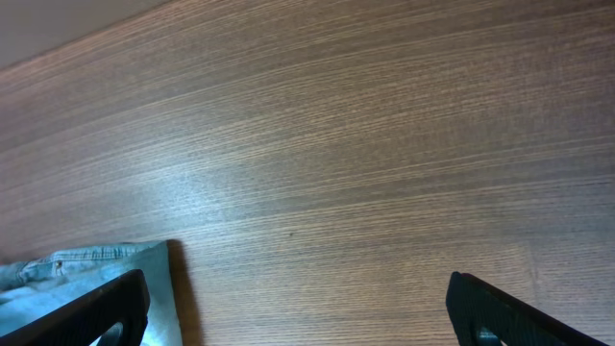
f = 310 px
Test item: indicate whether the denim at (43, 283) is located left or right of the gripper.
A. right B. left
B

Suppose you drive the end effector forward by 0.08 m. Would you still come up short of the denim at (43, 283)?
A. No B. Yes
B

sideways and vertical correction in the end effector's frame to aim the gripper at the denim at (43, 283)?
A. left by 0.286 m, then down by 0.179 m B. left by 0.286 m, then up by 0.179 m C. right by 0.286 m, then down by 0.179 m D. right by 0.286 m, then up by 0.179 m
A

